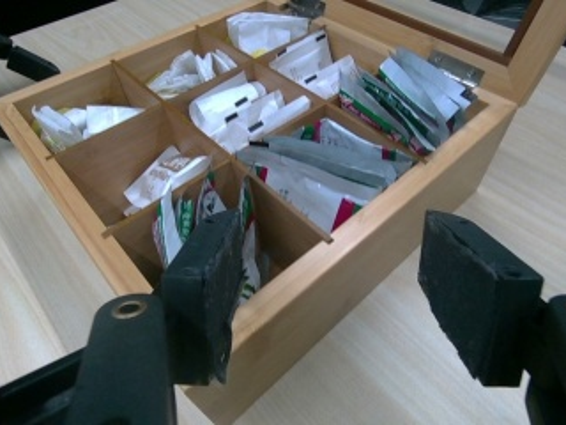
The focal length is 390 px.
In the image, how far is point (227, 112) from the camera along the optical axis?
0.813ft

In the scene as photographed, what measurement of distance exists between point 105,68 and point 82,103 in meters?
0.03

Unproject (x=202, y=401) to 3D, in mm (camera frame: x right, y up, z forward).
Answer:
(-31, -72, 148)

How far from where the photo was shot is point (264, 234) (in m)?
0.21

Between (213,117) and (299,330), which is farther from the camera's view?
(213,117)

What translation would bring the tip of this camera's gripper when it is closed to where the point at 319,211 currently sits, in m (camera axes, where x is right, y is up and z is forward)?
(0.005, 0.007, 0.083)

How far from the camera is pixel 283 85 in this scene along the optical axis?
25.0 centimetres

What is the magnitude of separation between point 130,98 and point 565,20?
0.27 metres

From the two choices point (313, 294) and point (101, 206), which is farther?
point (101, 206)

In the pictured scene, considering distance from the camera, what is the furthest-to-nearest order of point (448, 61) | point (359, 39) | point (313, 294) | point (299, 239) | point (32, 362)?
point (359, 39) → point (448, 61) → point (32, 362) → point (299, 239) → point (313, 294)

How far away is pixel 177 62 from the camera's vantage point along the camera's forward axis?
290 millimetres

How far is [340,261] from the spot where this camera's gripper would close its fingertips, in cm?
5.2

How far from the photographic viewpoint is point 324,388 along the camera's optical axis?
0.646 feet

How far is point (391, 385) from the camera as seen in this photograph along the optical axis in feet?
0.64

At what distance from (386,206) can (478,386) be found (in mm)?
108

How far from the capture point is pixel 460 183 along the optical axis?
0.749ft

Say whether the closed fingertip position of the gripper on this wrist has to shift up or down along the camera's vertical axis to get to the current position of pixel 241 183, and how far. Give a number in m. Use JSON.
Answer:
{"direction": "up", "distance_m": 0.022}

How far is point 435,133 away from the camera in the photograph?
0.651 feet

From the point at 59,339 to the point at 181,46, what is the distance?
21.6 cm

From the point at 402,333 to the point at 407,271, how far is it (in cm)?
4.1

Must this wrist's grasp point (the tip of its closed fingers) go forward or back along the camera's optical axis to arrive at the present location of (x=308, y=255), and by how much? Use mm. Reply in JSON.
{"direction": "forward", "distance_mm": 49}

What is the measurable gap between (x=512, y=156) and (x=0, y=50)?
0.45m

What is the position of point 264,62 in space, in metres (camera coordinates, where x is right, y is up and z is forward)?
(-0.013, 0.104, 0.266)

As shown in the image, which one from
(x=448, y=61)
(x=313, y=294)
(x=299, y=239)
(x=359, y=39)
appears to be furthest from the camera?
(x=359, y=39)

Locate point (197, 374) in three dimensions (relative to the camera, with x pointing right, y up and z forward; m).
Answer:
(-0.016, -0.030, 0.073)

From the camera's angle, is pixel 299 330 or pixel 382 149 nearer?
pixel 299 330

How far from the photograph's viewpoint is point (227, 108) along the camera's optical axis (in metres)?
0.25
